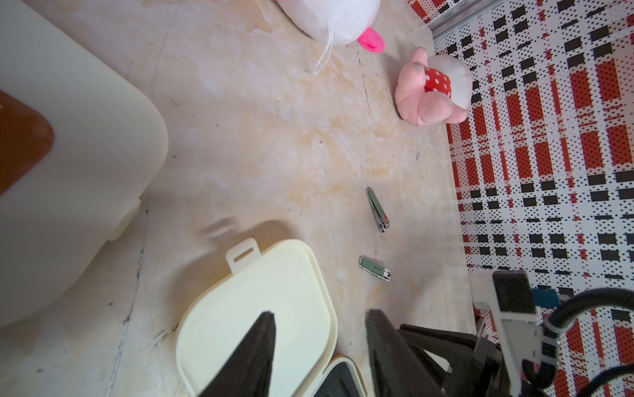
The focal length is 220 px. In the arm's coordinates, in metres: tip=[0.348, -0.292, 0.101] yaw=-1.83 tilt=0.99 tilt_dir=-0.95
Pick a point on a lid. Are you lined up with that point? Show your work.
Lid: at (276, 282)
Spot straight below the gripper: (237, 296)
Offset right in the image: about 0.030 m
Offset up in the image: about 0.006 m
Image right, in the arm's axes = (cos(yaw), sin(yaw)) = (cos(-1.83), sin(-1.83)) = (-0.256, -0.967)
Image up, in the arm's axes = (-sin(yaw), cos(yaw)) = (0.967, -0.256)
Move = offset right * image right + offset up * image up = 0.030 * (-0.256, -0.967) + 0.006 * (0.967, -0.256) = (-0.002, -0.031) m
New position = tip + move = (0.348, -0.292) + (-0.002, -0.031) = (0.346, -0.323) m
Length of the move = sqrt((-0.002)^2 + (-0.031)^2) = 0.031 m
Lined up (within 0.02 m)? 0.031 >= 0.02, so no
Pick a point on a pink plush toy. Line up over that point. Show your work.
Pink plush toy: at (432, 95)
Spot straight below the gripper: (237, 296)
Offset right in the image: about 0.227 m
Offset up in the image: about 0.222 m
Image right, in the arm's axes = (cos(yaw), sin(yaw)) = (cos(-1.83), sin(-1.83)) = (-0.256, -0.967)
Image up, in the arm's axes = (-sin(yaw), cos(yaw)) = (0.967, -0.256)
Move = offset right * image right + offset up * image up = 0.227 * (-0.256, -0.967) + 0.222 * (0.967, -0.256) = (0.157, -0.276) m
New position = tip + move = (0.348, -0.292) + (0.157, -0.276) = (0.505, -0.568) m
Length of the move = sqrt(0.157^2 + (-0.276)^2) = 0.318 m
Lined up to begin with (within 0.02 m)? 0.318 >= 0.02, so no
